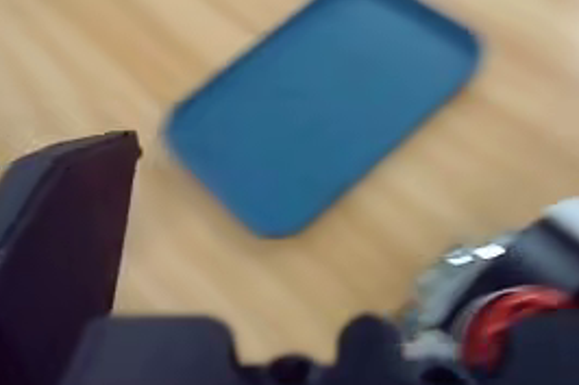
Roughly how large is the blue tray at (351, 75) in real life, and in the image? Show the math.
True span ≈ 23.9 cm
Edges: (212, 191), (425, 5)
Span in the image = sqrt((425 - 212)^2 + (191 - 5)^2) = 283 px
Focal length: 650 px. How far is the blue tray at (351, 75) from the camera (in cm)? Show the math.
Distance = focal length * true span / span in the image = 650 * 23.9 / 283 = 54.9 cm
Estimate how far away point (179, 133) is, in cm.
52.8
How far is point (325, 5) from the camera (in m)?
0.584
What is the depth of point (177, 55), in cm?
58.2
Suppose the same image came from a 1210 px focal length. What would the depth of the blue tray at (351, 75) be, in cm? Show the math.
Distance = focal length * true span / span in the image = 1210 * 23.9 / 283 = 102.2 cm
